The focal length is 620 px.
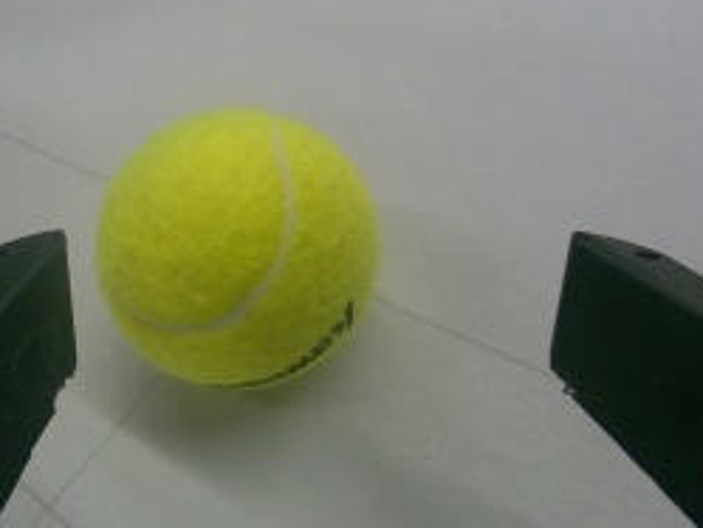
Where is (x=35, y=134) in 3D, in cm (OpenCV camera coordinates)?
(-13.2, -5.4, 23.7)

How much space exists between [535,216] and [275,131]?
9.8 centimetres

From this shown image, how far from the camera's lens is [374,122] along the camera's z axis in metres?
0.229

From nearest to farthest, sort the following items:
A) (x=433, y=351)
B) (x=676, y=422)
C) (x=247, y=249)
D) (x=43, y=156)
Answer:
1. (x=676, y=422)
2. (x=247, y=249)
3. (x=433, y=351)
4. (x=43, y=156)

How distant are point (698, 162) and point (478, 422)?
118 mm

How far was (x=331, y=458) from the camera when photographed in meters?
0.150

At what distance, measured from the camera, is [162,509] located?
0.467 ft

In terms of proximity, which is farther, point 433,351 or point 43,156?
point 43,156

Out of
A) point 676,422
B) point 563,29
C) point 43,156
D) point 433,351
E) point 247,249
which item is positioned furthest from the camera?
point 563,29

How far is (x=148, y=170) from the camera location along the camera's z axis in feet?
0.410

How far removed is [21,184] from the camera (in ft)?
0.713

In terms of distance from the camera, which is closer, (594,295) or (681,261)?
(594,295)

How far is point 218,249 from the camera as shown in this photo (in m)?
0.118

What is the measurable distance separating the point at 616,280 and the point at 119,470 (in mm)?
120

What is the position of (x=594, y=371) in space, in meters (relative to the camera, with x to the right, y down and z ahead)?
(0.035, 0.015, 0.096)

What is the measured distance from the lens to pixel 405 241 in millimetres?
192

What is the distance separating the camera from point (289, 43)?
0.268m

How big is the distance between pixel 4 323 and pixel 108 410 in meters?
0.097

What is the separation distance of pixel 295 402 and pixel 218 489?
0.093 ft

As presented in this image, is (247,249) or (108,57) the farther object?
(108,57)

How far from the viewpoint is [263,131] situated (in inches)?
5.11

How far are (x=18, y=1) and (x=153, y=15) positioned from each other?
0.094 m

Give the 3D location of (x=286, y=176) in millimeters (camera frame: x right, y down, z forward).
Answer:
(-14, -18, 125)
